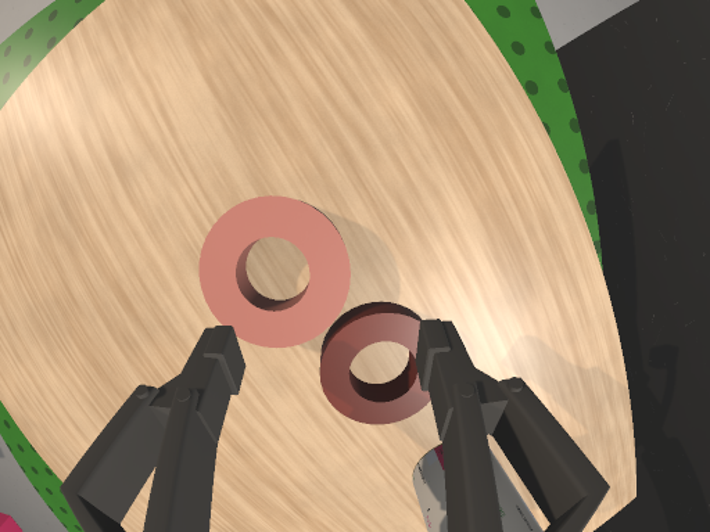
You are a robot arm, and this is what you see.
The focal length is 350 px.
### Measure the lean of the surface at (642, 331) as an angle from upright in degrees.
0

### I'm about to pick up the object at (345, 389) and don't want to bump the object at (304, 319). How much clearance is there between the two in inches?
0.2

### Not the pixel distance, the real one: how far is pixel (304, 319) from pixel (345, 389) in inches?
1.6

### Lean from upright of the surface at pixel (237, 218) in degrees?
90

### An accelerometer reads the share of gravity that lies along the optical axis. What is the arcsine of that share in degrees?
80

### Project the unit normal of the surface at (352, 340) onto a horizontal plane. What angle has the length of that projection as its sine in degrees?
0

